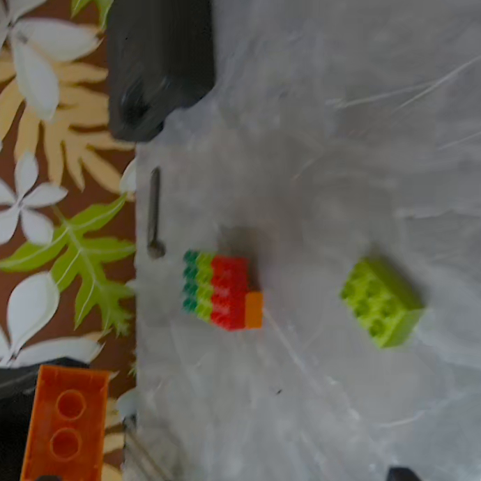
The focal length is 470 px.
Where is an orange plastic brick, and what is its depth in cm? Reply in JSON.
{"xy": [66, 434], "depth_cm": 18.3}
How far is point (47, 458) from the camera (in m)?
0.18
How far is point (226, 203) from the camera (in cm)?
51.5
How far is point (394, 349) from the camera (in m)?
0.31
